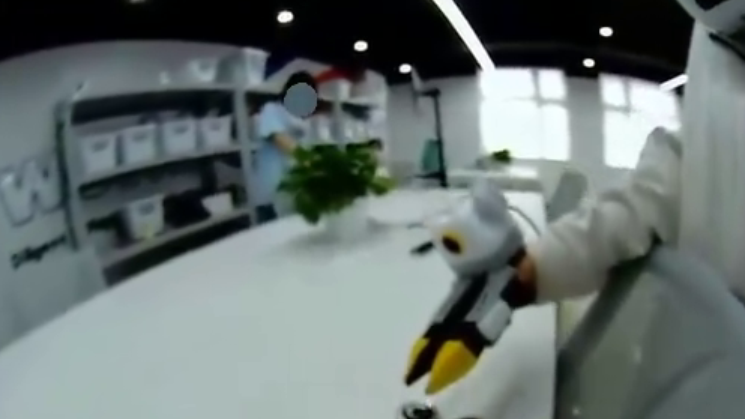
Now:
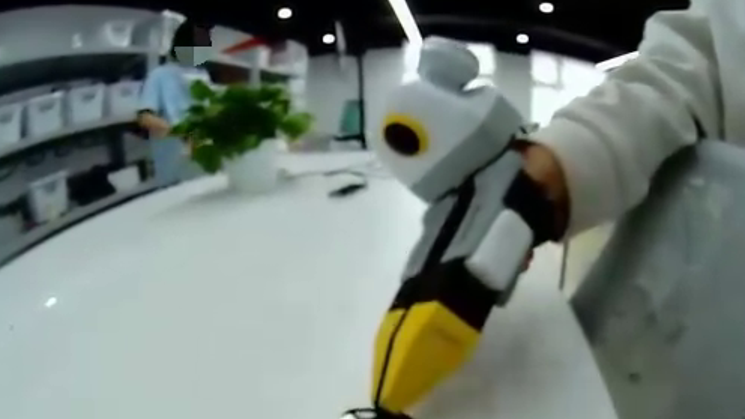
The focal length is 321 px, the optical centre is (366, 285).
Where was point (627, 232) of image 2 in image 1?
[601, 304]
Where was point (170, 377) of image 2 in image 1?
[313, 380]
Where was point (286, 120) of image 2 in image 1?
[374, 182]
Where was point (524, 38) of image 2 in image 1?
[591, 62]
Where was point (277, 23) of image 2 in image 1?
[354, 55]
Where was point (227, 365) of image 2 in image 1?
[346, 375]
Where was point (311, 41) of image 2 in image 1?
[388, 71]
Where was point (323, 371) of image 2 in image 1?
[398, 380]
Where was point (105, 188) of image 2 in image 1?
[200, 212]
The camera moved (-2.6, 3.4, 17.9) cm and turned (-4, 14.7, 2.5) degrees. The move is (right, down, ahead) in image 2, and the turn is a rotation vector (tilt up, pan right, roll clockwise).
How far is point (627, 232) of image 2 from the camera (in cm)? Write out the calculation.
Match in image 1: (601, 304)
Lens distortion: too large to triangulate
Depth ≈ 20.8 cm
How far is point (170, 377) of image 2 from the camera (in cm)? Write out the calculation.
Match in image 1: (313, 380)
Lens distortion: too large to triangulate
Depth ≈ 17.6 cm
